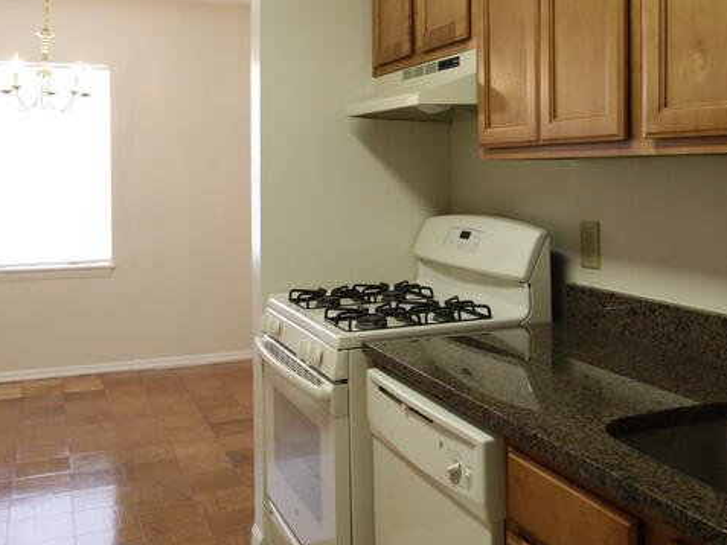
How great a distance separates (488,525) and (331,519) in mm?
771

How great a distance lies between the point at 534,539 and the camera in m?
1.47

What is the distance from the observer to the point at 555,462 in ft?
4.38

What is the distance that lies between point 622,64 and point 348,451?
117cm

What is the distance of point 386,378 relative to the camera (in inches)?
77.2

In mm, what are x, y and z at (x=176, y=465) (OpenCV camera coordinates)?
(-844, 868, 3767)

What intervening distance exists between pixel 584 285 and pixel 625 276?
6.2 inches

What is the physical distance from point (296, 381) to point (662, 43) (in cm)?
130

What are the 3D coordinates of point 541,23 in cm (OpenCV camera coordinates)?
(41, -57, 190)

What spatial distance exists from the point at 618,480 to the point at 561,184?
134 cm

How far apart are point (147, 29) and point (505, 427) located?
15.3ft

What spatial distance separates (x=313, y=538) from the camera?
93.0 inches

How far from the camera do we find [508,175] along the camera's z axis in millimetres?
2637

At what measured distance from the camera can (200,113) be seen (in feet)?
18.2

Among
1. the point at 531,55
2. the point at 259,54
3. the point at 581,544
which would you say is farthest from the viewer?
the point at 259,54

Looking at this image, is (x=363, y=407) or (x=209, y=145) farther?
(x=209, y=145)

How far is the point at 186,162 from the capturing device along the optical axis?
5.55 m

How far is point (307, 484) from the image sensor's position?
2396mm

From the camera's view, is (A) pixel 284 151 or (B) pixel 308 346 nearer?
(B) pixel 308 346

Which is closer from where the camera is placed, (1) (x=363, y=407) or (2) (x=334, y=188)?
(1) (x=363, y=407)

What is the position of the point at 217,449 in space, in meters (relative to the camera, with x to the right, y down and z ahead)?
(-0.70, 0.85, 3.98)

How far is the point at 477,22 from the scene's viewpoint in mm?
2182

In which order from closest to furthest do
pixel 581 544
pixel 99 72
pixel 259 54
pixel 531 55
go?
pixel 581 544, pixel 531 55, pixel 259 54, pixel 99 72
